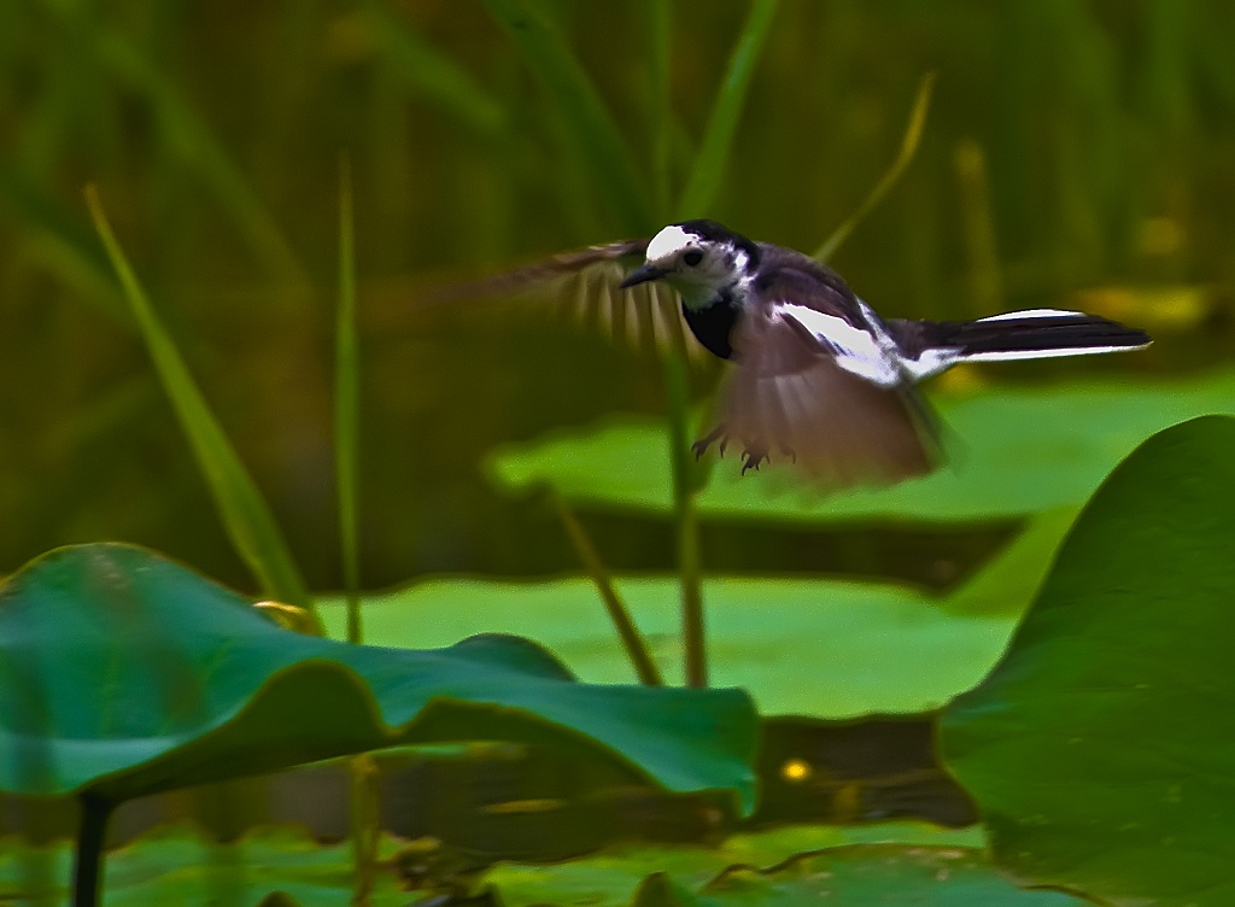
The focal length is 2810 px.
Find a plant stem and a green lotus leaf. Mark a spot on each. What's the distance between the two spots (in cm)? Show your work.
Plant stem: at (346, 399), depth ≈ 97.7 cm
Green lotus leaf: at (751, 628), depth ≈ 113.7 cm
Offset across the image ≈ 17.4 cm
Depth offset = 113.7 - 97.7 = 16.0 cm
Total distance = √(offset across the image² + depth offset²) = √(17.4² + 16.0²) = 23.6 cm
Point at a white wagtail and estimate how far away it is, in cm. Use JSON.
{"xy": [800, 344], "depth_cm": 83.8}
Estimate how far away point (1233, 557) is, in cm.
77.8
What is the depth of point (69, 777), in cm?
71.0
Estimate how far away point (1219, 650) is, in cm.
77.3
